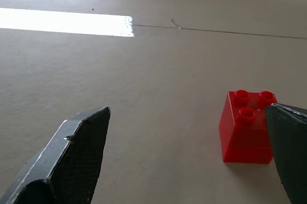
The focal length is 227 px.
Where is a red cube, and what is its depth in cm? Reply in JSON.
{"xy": [246, 127], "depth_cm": 12.4}
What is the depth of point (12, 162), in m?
0.133
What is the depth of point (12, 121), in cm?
15.6
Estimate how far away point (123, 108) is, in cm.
17.2
